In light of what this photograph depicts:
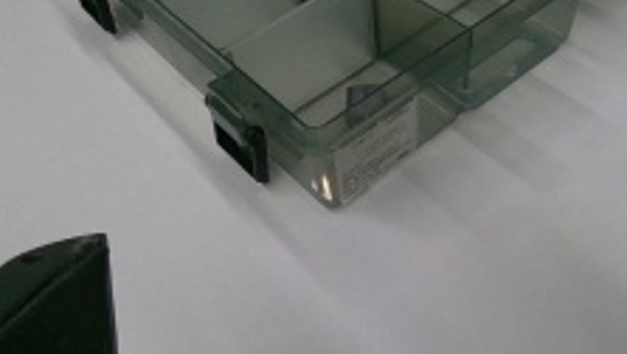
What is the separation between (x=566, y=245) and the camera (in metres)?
0.19

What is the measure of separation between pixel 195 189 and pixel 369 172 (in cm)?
6.4

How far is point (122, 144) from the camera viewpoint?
24.1cm

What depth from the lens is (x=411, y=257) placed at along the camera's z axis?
0.19 metres

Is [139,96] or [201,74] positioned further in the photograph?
[139,96]

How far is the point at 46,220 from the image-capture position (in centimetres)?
22.2

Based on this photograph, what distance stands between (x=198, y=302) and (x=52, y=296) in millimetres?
121

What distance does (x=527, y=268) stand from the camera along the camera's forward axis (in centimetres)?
18.3

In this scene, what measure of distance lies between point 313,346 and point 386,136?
69mm

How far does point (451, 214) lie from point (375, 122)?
1.67 inches

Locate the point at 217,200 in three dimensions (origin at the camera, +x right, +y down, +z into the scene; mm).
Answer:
(-33, 9, 217)

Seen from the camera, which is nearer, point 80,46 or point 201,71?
point 201,71

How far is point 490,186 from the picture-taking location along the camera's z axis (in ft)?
0.67

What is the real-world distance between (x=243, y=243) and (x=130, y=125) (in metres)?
0.08

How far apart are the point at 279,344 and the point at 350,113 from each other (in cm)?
7.1

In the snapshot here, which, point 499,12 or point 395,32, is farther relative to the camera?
point 395,32

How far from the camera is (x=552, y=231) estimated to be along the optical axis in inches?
7.48

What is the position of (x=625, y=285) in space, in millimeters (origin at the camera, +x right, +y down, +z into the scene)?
(93, 32, 175)

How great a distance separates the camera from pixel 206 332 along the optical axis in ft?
0.61

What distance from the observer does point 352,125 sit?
178 mm

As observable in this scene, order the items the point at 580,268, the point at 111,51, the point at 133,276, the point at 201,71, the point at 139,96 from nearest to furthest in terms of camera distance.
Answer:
the point at 580,268
the point at 133,276
the point at 201,71
the point at 139,96
the point at 111,51

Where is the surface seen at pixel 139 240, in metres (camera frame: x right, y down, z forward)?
(-0.059, 0.022, 0.211)

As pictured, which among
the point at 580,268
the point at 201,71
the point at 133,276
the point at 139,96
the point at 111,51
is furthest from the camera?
the point at 111,51
